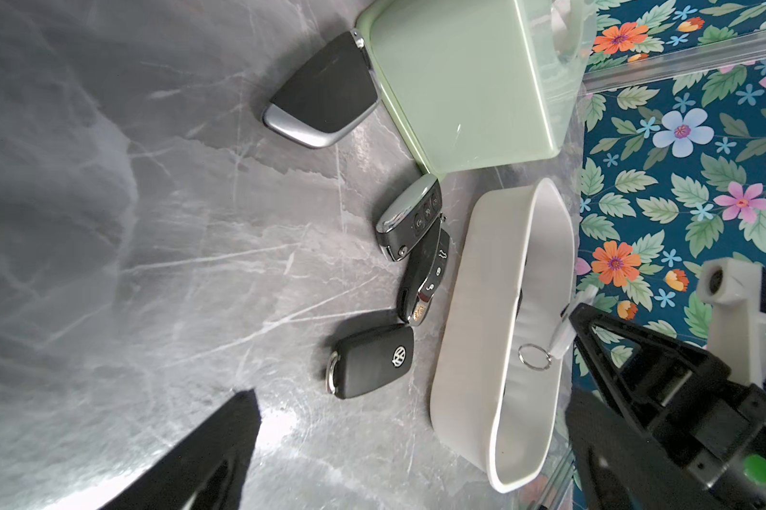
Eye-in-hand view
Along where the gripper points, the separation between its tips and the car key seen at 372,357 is 7.8 cm.
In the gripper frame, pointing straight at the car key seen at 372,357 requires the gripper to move down.
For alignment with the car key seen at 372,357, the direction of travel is left.
